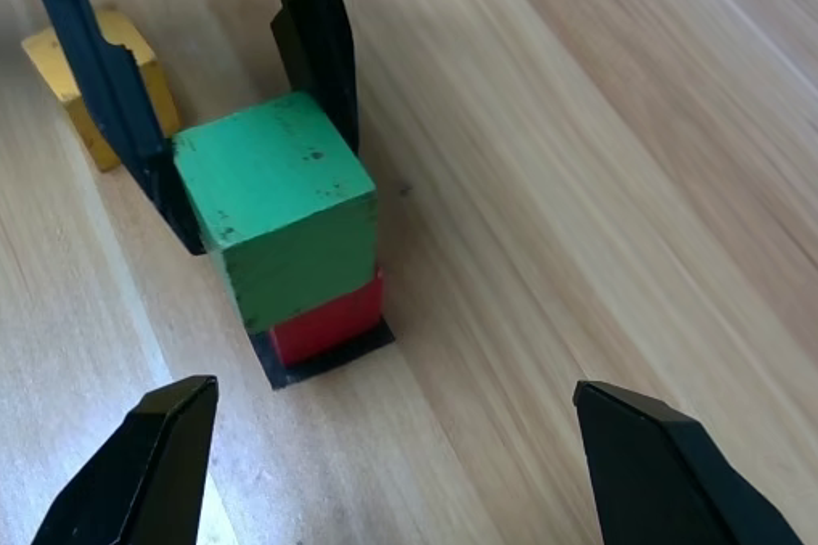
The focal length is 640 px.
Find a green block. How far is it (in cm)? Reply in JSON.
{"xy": [282, 193], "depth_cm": 15.8}
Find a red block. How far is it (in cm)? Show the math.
Pixel: (317, 330)
Opposite edges: (276, 353), (382, 295)
Size in the image = √((382 − 276)² + (353 − 295)²) = 121 px
Actual size ≈ 4.2 cm
Depth = focal length × actual size ÷ size in the image = 640 × 4.2 ÷ 121 = 22.2 cm
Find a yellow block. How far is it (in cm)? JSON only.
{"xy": [42, 47], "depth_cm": 24.5}
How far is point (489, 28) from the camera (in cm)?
30.3
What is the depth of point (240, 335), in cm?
24.0
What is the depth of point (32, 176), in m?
0.267
